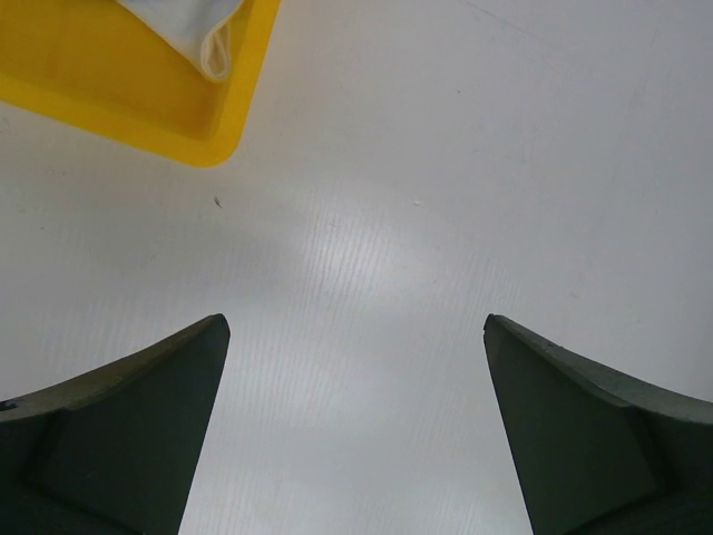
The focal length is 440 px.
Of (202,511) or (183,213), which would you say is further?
(202,511)

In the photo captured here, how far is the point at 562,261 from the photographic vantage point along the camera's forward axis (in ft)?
1.157

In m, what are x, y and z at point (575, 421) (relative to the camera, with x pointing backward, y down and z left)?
(-0.087, 0.029, -0.045)

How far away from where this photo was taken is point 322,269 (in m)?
0.294

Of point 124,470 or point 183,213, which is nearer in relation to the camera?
point 124,470

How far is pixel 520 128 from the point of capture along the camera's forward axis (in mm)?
316

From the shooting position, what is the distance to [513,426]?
0.122m

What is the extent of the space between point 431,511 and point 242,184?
1.002 ft

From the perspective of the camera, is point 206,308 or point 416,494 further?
point 416,494

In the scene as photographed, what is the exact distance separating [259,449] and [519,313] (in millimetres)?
228

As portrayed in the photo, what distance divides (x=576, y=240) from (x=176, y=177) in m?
0.307

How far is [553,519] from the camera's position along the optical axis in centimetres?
9.7

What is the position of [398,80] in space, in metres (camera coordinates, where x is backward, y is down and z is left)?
(-0.283, -0.132, -0.030)

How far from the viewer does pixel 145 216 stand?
0.256 metres

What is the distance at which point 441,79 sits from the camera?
291 mm

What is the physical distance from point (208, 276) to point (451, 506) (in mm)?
282

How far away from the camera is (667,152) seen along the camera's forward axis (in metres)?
0.362

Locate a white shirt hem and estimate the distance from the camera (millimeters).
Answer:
(210,40), 215 millimeters
